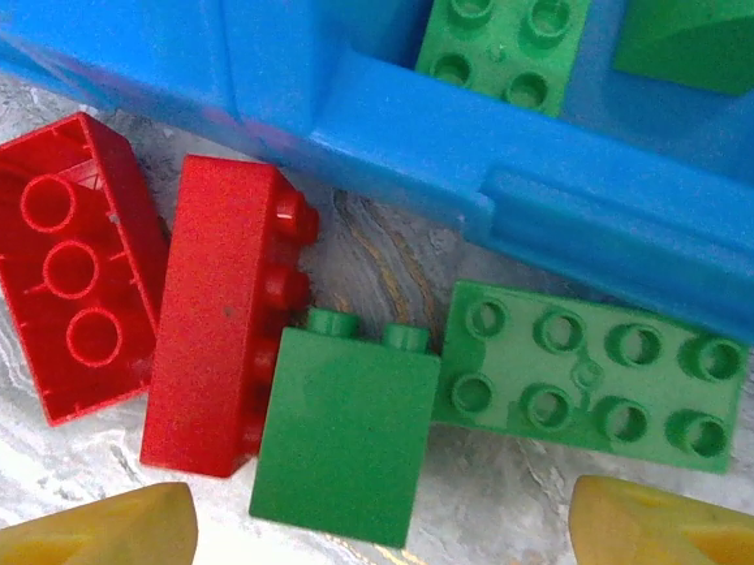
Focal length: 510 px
With respect to the gripper tips, the lateral displacement of the containers at (585,210) is 29 mm right.
Going by the hand-eye camera, the hand must shift toward the containers at (585,210) up.
